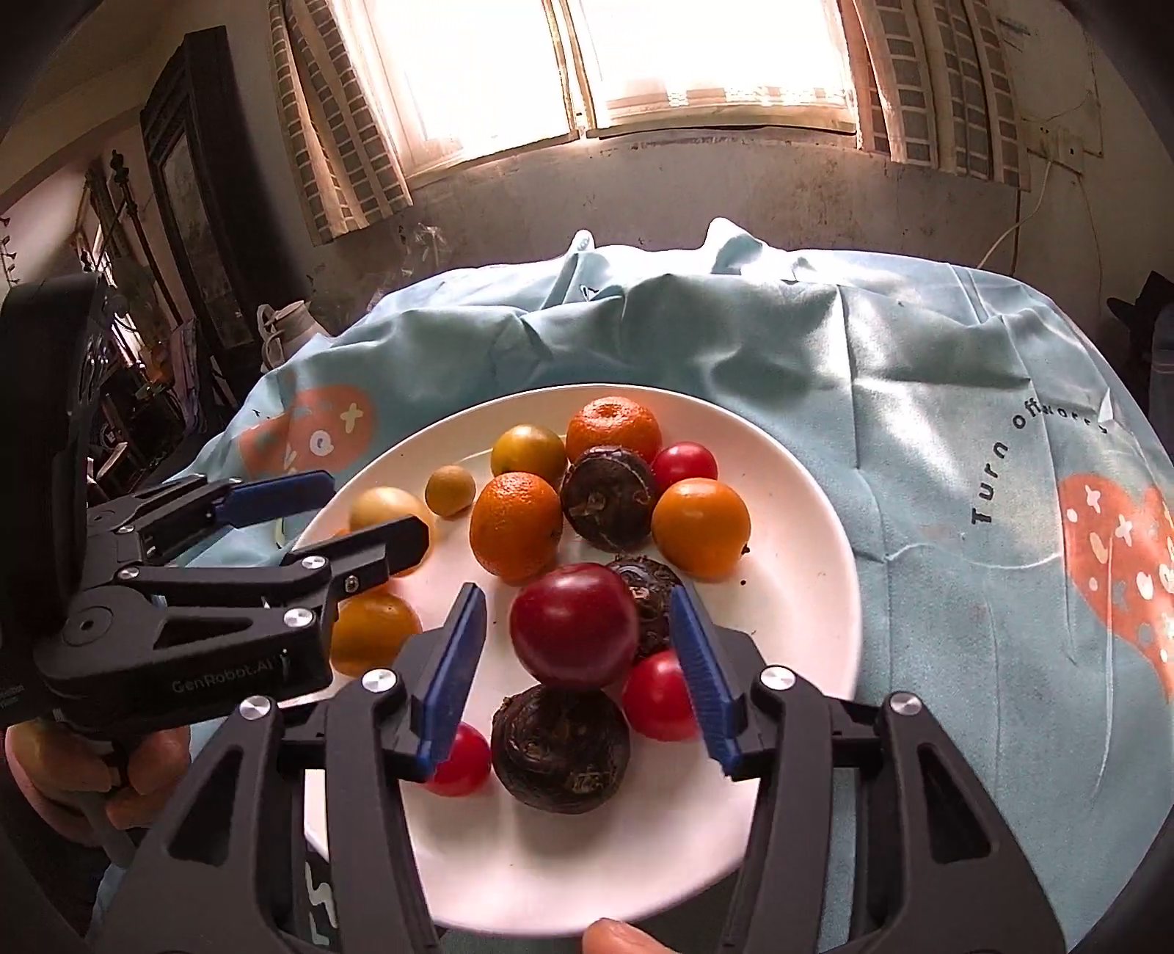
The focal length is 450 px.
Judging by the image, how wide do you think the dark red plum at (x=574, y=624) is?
0.037 m
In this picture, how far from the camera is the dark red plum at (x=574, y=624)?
0.115 m
